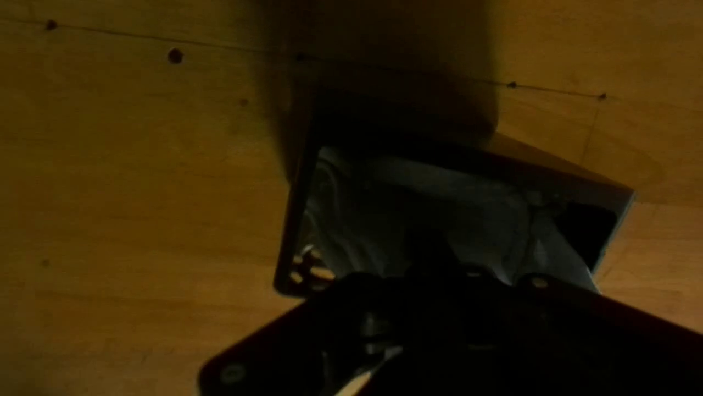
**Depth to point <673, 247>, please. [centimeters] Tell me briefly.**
Point <673, 247> is at a depth of 33.2 cm.

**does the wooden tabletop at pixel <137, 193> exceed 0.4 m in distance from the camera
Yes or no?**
No.

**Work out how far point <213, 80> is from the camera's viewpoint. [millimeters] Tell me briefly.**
The distance from the camera to point <213, 80> is 255 mm.

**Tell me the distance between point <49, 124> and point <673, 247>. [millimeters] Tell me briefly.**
Point <673, 247> lies at a distance from point <49, 124> of about 470 mm.

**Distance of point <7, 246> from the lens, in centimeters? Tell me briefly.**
The estimated depth of point <7, 246> from the camera is 28.2 cm.

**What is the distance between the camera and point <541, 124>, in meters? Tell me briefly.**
Point <541, 124> is at a depth of 0.285 m.

